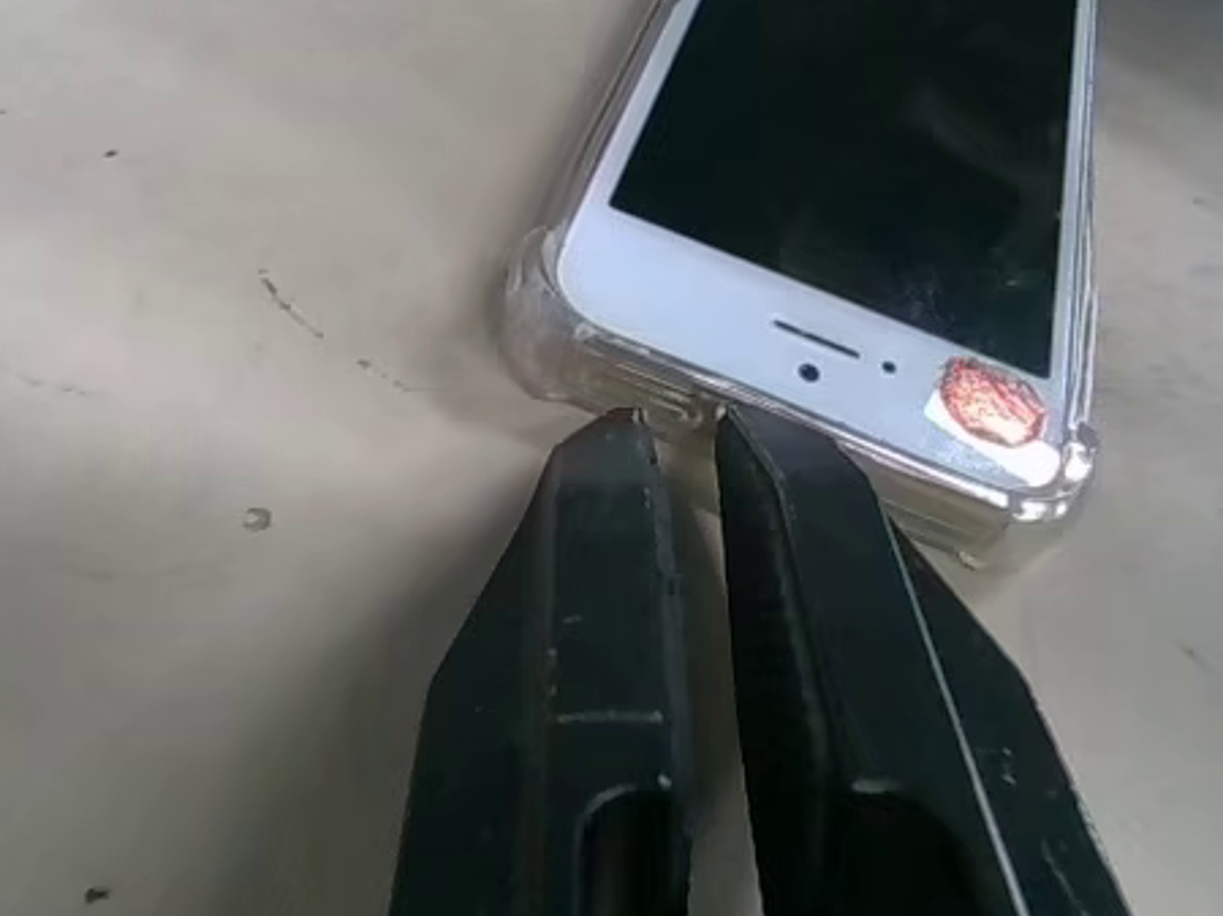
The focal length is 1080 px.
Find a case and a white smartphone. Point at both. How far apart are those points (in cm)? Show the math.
Case: pixel (563, 357), depth ≈ 10.2 cm
White smartphone: pixel (835, 213), depth ≈ 11.9 cm
Offset in the image plane ≈ 3.4 cm
Depth offset = 11.9 - 10.2 = 1.7 cm
Total distance = √(offset in the image plane² + depth offset²) = √(3.4² + 1.7²) = 3.8 cm
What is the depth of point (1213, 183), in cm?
15.3
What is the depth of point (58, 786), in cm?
7.5
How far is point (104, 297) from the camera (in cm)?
10.1
